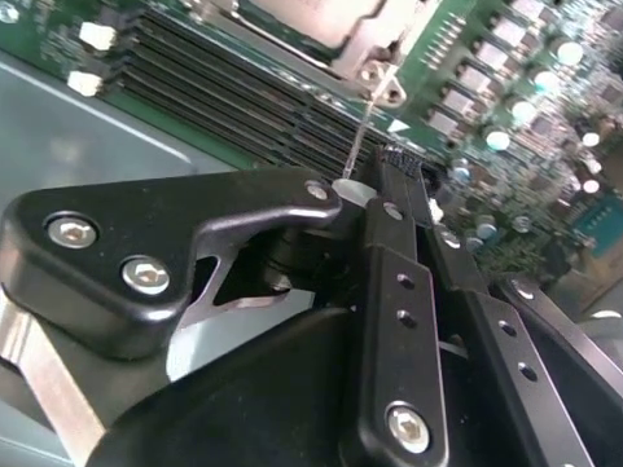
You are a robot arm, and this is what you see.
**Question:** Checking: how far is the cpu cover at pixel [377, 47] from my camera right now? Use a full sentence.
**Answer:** The depth of the cpu cover at pixel [377, 47] is 0.186 meters.

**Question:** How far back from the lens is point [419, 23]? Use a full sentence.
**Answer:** The range from the camera to point [419, 23] is 0.179 meters.

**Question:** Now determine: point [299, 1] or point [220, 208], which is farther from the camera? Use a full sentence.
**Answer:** Of point [299, 1] and point [220, 208], the more remote from the camera is point [299, 1].

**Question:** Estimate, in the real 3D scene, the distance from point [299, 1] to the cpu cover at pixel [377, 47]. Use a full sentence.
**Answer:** Between point [299, 1] and the cpu cover at pixel [377, 47], the distance is 0.032 meters.

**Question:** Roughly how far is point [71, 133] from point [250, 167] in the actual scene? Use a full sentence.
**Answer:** A straight line from point [71, 133] to point [250, 167] would be 0.072 meters long.

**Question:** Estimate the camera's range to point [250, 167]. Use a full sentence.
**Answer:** Measured from the camera, point [250, 167] is 0.231 meters away.

